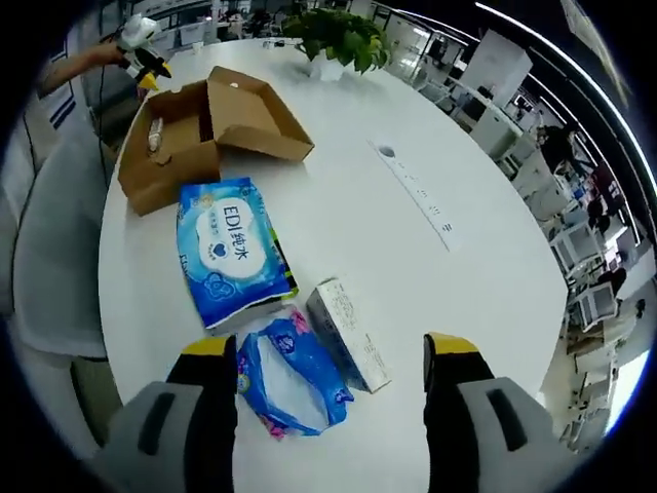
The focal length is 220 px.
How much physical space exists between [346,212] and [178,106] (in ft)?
1.531

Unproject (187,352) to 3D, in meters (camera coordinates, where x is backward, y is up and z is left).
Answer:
(-0.079, -0.054, 0.070)

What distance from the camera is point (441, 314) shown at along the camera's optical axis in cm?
27.9

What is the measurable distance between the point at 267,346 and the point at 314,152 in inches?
13.38

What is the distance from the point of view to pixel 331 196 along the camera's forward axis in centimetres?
33.8

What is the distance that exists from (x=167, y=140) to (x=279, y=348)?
1.529 ft

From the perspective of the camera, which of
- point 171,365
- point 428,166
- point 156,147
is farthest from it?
point 428,166

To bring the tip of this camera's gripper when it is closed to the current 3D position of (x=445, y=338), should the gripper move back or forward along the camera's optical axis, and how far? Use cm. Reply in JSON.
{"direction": "back", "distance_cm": 3.7}

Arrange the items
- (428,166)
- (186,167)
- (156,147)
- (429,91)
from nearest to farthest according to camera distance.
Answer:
(186,167) < (156,147) < (428,166) < (429,91)

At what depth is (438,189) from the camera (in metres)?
0.420

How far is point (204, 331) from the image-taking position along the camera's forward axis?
8.06 inches

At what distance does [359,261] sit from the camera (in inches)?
11.53

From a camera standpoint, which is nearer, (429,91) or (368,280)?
(368,280)

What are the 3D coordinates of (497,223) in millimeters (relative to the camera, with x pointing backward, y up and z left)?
(-430, 50, -428)

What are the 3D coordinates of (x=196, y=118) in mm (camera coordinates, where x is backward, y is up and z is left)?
(-379, 295, 316)

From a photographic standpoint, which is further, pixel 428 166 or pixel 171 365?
pixel 428 166

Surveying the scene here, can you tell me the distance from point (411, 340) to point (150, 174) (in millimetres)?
413

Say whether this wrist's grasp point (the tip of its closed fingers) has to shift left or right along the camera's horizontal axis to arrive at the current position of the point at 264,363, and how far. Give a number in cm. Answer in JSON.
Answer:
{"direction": "left", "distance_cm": 6.8}

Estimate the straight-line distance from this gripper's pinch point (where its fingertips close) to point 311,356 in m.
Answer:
0.074

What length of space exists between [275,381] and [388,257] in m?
0.225

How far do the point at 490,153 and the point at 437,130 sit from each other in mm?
2433

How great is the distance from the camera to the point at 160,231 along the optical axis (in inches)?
9.63

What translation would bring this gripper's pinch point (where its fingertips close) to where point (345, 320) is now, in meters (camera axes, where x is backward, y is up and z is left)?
(-0.061, -0.016, -0.003)

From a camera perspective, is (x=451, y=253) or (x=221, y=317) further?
(x=451, y=253)

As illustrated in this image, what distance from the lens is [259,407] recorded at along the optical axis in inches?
5.35

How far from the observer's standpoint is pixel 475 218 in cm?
41.0

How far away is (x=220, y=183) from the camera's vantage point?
25.4 cm
